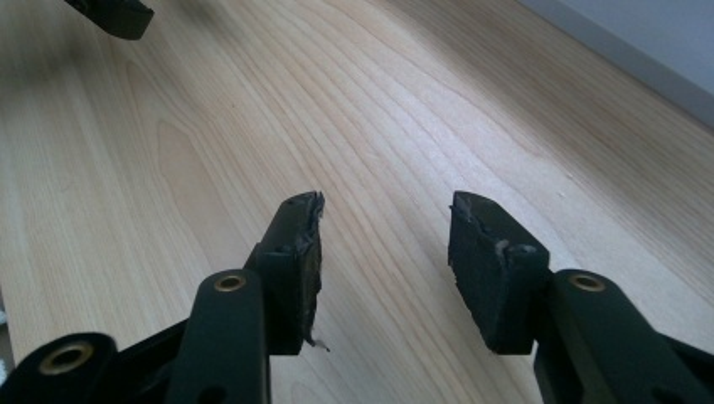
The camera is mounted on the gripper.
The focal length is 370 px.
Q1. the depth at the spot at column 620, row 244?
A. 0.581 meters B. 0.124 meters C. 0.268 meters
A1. B.

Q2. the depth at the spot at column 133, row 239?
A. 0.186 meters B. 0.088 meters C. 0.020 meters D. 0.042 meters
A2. A.

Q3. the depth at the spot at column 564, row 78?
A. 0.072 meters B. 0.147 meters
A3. B.

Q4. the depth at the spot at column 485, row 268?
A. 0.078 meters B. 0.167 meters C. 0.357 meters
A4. A.

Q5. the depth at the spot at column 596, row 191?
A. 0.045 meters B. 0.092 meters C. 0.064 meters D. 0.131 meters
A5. D.

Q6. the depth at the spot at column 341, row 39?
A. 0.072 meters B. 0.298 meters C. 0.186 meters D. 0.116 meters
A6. C.

